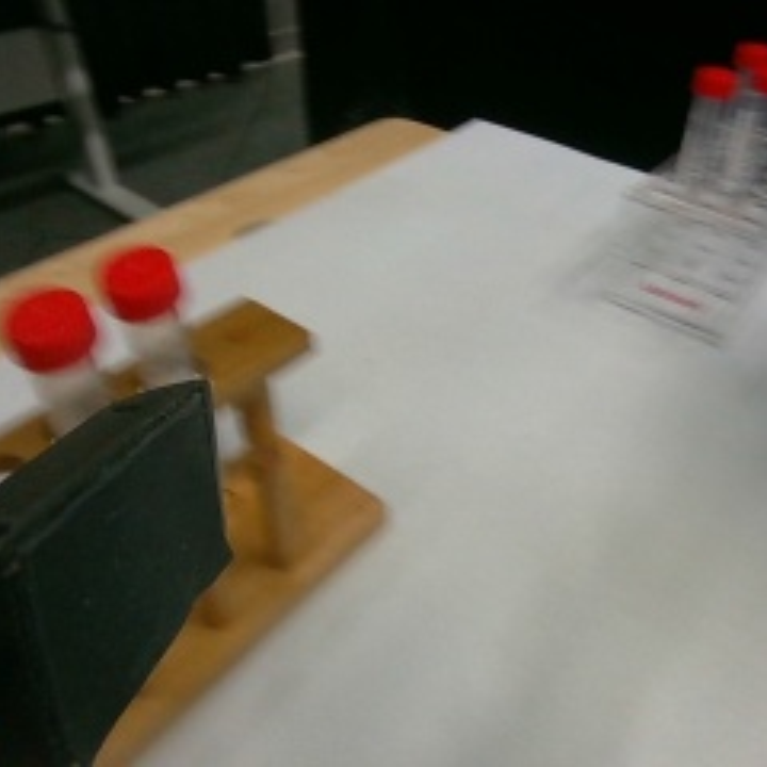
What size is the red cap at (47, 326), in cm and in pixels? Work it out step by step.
True size: about 2.0 cm
Edge pixels: (35, 291), (61, 367)
Size in the image = sqrt((61 - 35)^2 + (367 - 291)^2) = 80 px
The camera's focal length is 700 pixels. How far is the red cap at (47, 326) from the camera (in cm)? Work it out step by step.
Depth = focal length * true size / size in the image = 700 * 2.0 / 80 = 17.5 cm
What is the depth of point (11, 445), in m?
0.19
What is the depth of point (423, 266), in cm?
44.5
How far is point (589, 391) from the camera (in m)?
0.37
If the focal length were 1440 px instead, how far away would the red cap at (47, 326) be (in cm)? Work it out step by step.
Depth = focal length * true size / size in the image = 1440 * 2.0 / 80 = 36.0 cm
